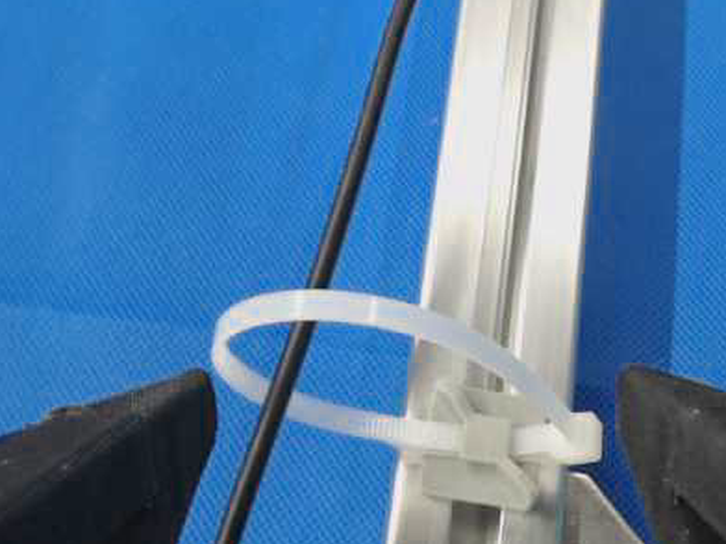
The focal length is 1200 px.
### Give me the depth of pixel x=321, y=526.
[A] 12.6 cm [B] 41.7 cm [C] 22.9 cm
C

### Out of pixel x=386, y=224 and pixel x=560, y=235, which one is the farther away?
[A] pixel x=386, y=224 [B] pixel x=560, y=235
A

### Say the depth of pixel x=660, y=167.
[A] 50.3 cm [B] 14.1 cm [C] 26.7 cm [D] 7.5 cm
C

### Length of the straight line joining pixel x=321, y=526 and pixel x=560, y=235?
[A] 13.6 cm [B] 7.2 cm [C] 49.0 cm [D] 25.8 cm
B

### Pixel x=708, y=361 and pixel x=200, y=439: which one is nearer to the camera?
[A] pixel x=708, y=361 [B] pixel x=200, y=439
B

